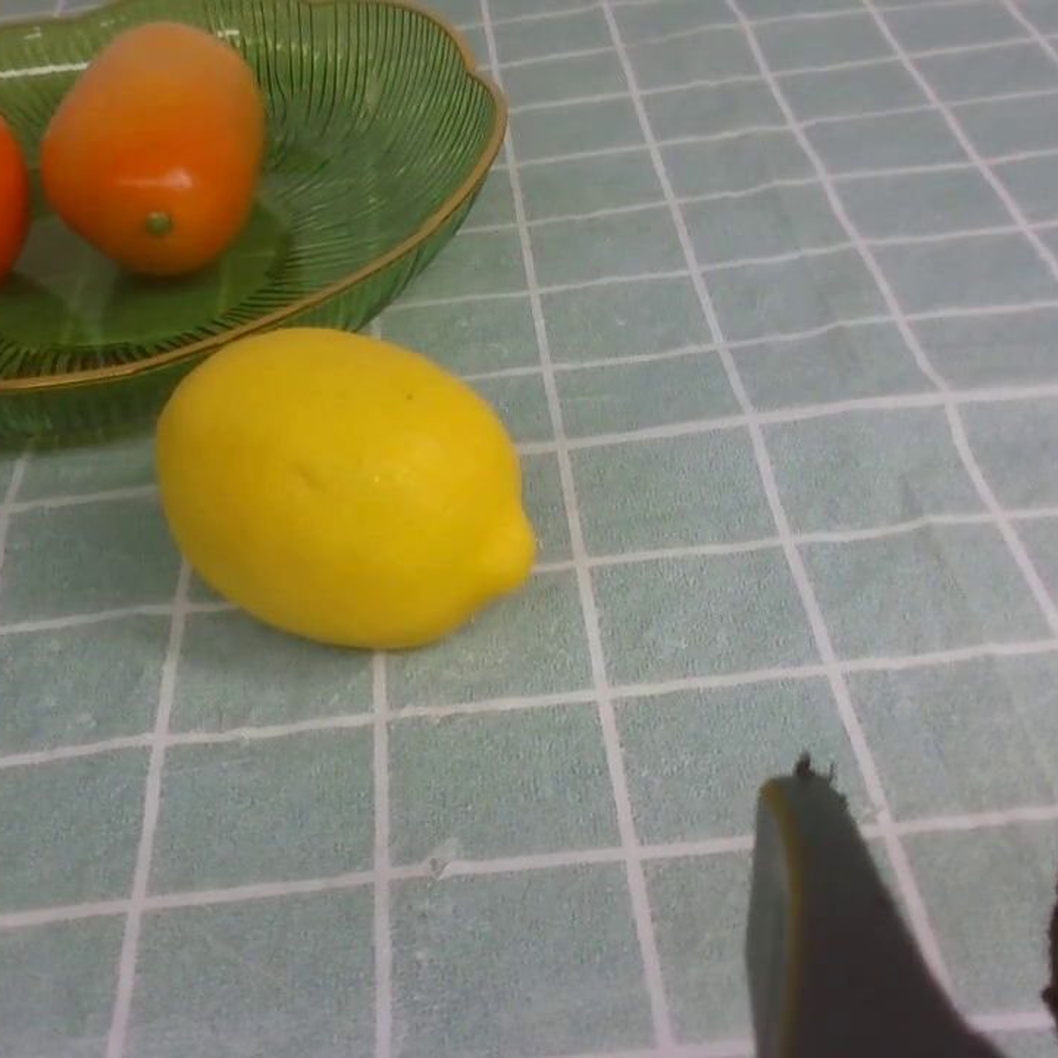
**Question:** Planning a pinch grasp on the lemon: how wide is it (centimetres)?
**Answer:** 7.6 centimetres

